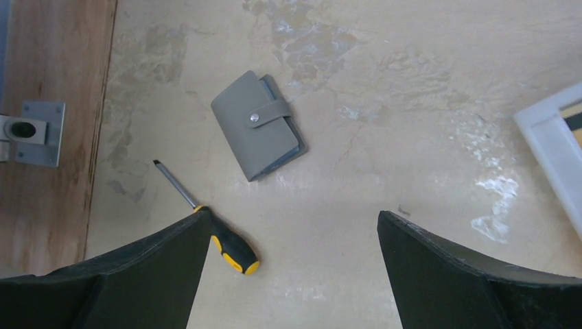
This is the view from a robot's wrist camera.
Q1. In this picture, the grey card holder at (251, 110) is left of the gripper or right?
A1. left

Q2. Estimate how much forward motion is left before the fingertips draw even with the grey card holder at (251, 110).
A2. roughly 19.3 cm

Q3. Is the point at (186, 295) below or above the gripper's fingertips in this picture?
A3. below

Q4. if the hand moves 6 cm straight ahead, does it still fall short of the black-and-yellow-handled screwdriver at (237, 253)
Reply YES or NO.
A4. YES

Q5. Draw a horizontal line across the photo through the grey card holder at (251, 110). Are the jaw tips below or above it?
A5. below

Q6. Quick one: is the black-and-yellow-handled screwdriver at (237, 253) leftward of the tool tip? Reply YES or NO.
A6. YES

